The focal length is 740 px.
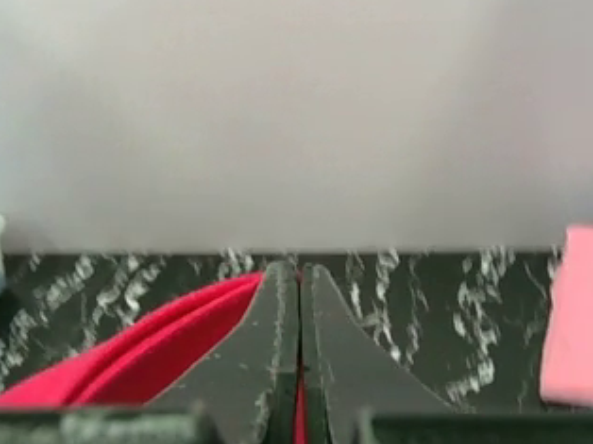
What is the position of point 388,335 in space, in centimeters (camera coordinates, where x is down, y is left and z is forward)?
(13.6, -11.1, 90.2)

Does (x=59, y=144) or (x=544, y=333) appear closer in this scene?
(x=544, y=333)

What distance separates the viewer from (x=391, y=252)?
101.7 centimetres

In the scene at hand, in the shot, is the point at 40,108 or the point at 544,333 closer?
the point at 544,333

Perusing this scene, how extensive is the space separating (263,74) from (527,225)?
15.36 inches

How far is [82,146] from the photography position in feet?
3.28

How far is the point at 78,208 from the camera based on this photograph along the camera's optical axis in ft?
3.54

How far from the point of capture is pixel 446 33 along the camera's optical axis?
0.80 m

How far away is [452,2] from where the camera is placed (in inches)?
30.47

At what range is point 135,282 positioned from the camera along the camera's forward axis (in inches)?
41.84

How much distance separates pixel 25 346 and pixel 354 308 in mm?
442

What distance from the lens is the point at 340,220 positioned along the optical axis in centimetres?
100.4

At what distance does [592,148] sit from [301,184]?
1.187 feet

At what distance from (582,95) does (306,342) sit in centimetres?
79.9

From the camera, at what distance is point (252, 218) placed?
103.1 centimetres

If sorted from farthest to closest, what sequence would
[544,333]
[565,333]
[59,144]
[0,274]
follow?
[0,274] > [59,144] > [544,333] > [565,333]

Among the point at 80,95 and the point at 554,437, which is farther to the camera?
the point at 80,95

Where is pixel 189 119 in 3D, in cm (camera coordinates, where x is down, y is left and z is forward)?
(-13.0, 13.5, 93.7)

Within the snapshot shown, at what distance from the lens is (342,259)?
1024 millimetres

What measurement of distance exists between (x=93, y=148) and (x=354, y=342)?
3.109 ft

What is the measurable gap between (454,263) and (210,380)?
3.008 ft

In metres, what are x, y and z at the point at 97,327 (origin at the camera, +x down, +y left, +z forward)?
(0.141, 0.267, 1.006)

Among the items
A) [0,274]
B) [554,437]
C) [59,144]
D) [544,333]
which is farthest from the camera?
[0,274]
